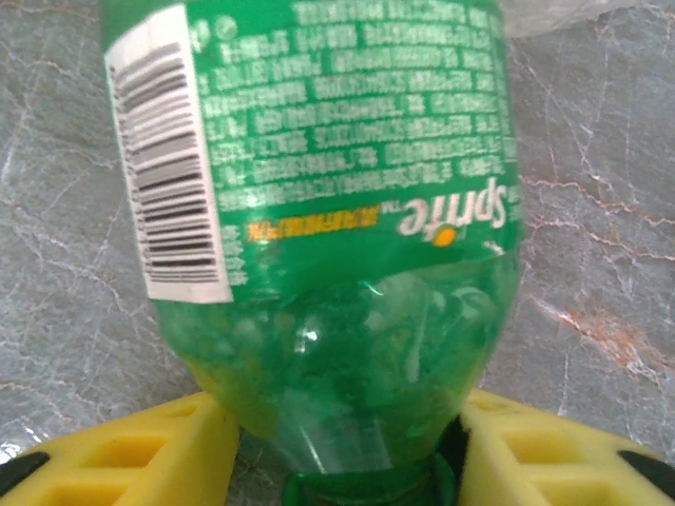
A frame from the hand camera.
From the viewpoint of this photo, the spot at <116, 232> is 4 inches away.
Along the camera's viewing axis, the spot at <36, 64> is 4 inches out.
The straight-line distance between the spot at <392, 433> and the spot at <116, 232> is 3 inches.
The 3D distance between the spot at <36, 64> and the spot at <477, 251> comes to 4 inches.
